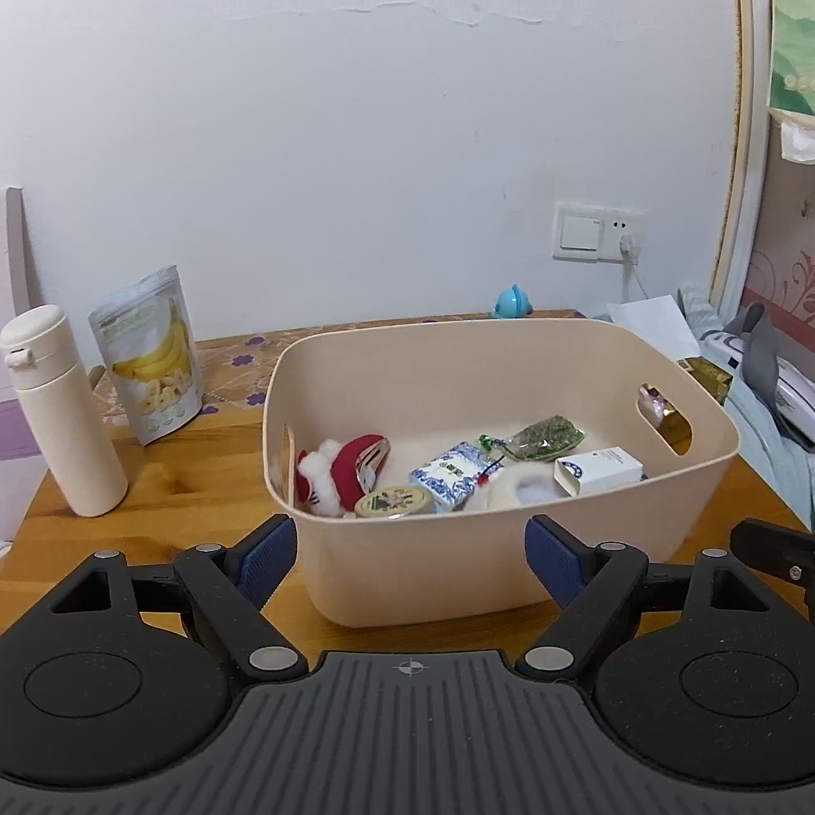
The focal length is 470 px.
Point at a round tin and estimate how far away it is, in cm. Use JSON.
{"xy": [393, 503], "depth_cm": 29.1}
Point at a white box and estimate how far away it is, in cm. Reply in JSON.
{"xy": [599, 471], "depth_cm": 29.2}
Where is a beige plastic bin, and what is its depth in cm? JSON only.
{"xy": [414, 577], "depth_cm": 22.3}
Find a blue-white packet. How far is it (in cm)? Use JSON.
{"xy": [449, 480], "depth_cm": 34.6}
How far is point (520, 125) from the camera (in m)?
0.542
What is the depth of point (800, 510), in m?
0.462
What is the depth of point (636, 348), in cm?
35.8
